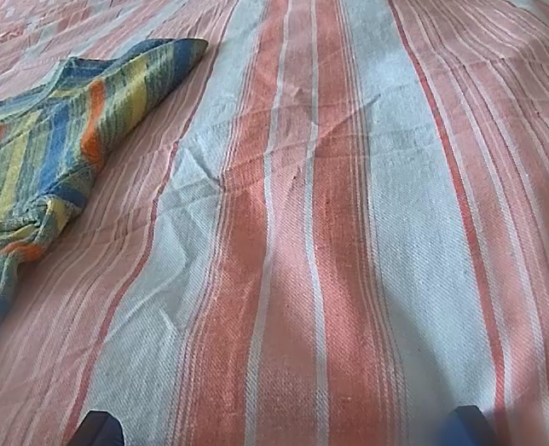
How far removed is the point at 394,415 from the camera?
0.098 meters

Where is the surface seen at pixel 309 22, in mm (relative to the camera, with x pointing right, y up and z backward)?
(20, 117, -289)

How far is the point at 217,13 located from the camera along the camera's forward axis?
0.376 metres

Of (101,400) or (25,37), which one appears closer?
(101,400)

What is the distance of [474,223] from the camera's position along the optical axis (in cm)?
13.1

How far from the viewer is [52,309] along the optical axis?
0.151 m

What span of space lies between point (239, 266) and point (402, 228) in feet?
0.153

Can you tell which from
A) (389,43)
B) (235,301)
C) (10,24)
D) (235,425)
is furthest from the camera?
(10,24)

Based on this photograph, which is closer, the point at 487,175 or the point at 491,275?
the point at 491,275

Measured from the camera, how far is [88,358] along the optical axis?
0.130 m

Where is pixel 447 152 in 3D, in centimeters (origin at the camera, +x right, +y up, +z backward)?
(5.4, 2.3, -15.9)

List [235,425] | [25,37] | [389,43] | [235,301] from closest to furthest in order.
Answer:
[235,425]
[235,301]
[389,43]
[25,37]

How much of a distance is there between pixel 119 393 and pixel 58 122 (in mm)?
211

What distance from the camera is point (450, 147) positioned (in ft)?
0.526

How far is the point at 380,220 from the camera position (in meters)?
0.145

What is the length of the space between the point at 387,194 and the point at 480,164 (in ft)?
0.100

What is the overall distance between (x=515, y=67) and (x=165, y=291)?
6.35 inches

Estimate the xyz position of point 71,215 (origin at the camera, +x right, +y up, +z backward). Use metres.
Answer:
(-0.080, 0.004, -0.196)

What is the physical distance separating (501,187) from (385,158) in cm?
4.2

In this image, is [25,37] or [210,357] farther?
[25,37]

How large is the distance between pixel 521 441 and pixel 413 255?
57mm

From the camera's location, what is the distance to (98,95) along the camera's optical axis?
28.5 centimetres

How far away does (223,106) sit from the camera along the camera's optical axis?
0.766ft
